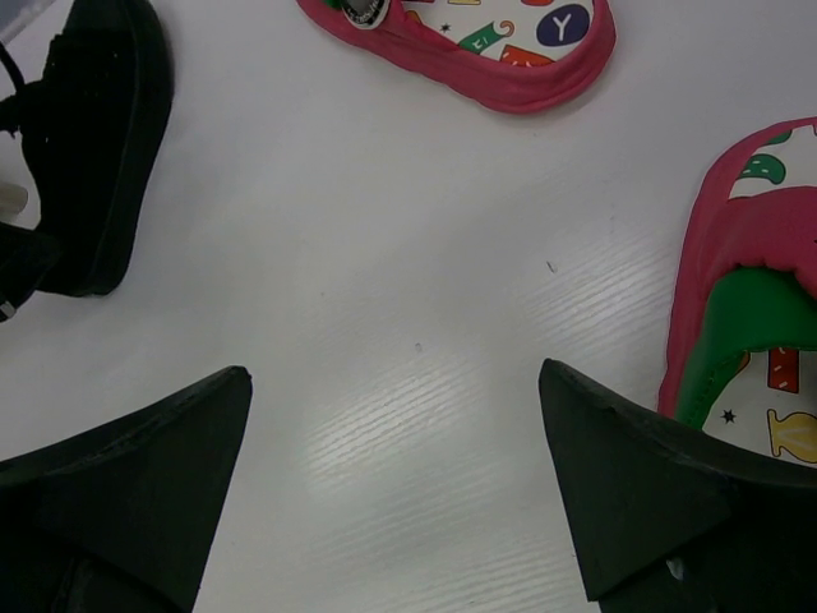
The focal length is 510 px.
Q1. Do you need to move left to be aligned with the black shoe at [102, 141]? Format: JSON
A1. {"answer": true}

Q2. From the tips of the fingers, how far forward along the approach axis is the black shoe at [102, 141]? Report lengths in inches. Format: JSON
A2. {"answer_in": 9.6}

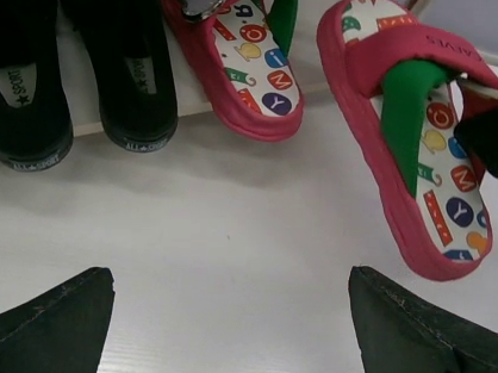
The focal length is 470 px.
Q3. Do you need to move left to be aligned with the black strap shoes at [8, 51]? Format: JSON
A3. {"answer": true}

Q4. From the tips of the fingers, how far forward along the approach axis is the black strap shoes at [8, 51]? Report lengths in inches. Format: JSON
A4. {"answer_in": 10.1}

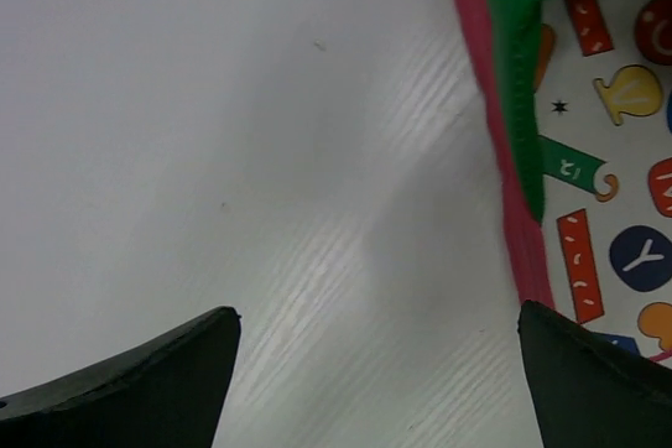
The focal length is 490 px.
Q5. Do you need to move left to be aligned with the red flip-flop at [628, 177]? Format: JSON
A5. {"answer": false}

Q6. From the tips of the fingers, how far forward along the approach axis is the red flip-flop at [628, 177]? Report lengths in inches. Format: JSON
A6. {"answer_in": 2.4}

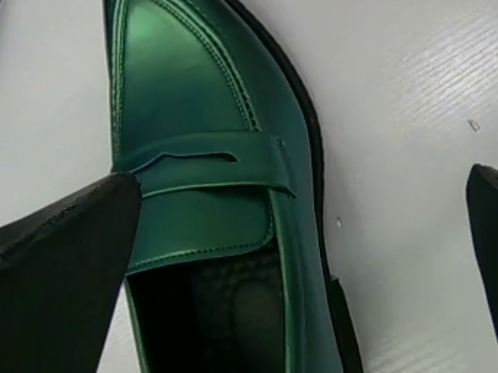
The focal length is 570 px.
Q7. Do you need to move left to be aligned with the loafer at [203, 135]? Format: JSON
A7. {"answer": true}

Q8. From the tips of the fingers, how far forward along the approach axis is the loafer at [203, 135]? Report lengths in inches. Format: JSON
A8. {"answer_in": 3.3}

